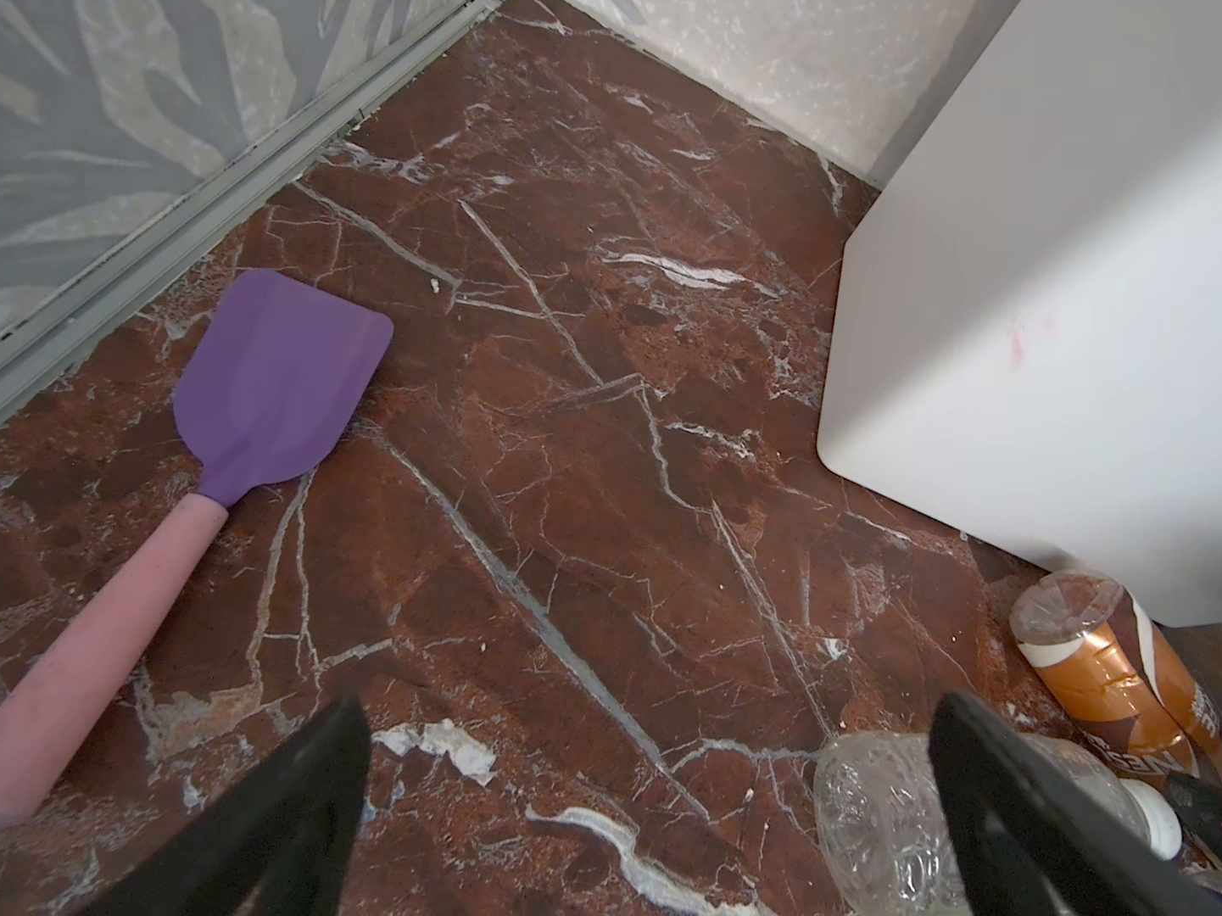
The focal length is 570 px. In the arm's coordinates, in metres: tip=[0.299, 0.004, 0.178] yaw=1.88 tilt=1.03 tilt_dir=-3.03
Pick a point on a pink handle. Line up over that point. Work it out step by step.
Pink handle: at (96, 656)
Going straight down, the gripper lands at: (519, 755)
Gap right in the picture: about -0.146 m
Gap up in the picture: about 0.028 m
Picture right, in the arm's axes = (cos(yaw), sin(yaw)) = (cos(1.88), sin(1.88)) = (-0.304, 0.953)
Picture up, in the arm's axes = (-sin(yaw), cos(yaw)) = (-0.953, -0.304)
Move = gap right * picture right + gap up * picture up = -0.146 * (-0.304, 0.953) + 0.028 * (-0.953, -0.304) = (0.018, -0.148) m
Target = tip + move = (0.299, 0.004) + (0.018, -0.148) = (0.317, -0.144) m
Distance to move = sqrt(0.018^2 + (-0.148)^2) = 0.149 m
Lined up already (within 0.02 m)? 0.149 >= 0.02, so no
